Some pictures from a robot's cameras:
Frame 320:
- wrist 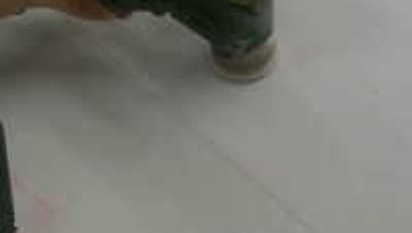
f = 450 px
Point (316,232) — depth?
Depth: 21.2 cm.
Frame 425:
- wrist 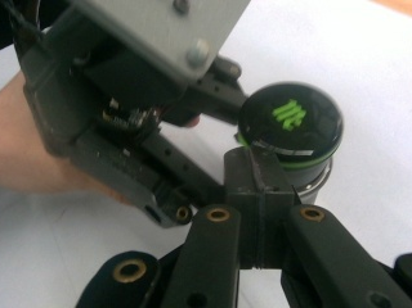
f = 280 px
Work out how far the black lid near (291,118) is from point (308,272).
That's roughly 5.7 cm.
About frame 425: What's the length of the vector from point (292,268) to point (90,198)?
That's roughly 19.1 cm.
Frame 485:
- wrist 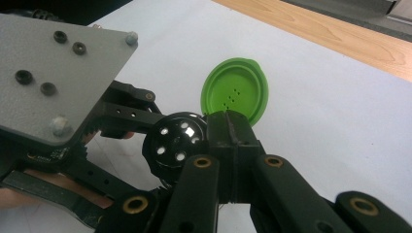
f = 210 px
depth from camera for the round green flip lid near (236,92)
Depth: 12.9 cm.
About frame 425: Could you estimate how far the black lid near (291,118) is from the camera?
About 10.4 cm.
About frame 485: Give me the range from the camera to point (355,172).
18.7 cm from the camera.
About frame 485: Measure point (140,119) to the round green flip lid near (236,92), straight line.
I'd say 6.2 cm.
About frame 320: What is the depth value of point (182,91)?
I'd say 26.8 cm.
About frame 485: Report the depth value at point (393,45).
28.7 cm.
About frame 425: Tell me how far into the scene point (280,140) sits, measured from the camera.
Depth: 10.1 cm.
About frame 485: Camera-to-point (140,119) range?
Depth: 13.2 cm.
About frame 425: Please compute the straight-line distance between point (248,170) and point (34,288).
It comes to 19.2 cm.
